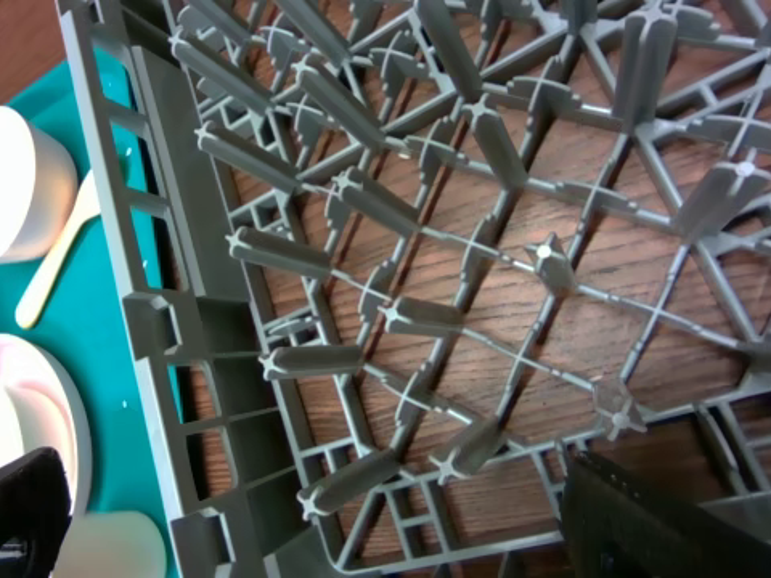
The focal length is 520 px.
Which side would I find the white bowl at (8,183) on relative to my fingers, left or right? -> left
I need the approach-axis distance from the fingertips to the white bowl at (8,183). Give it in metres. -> 0.292
